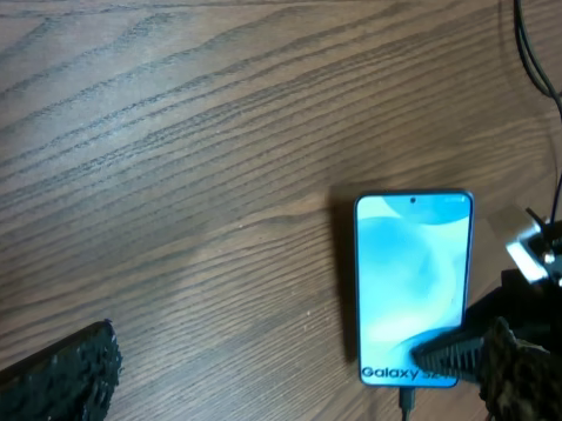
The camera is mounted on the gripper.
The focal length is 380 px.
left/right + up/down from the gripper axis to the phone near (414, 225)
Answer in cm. 7.1 right, 4.7 down
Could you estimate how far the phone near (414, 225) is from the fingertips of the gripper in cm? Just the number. 17.3
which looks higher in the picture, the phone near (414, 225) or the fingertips the phone near (414, 225)
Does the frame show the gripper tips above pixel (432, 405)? yes
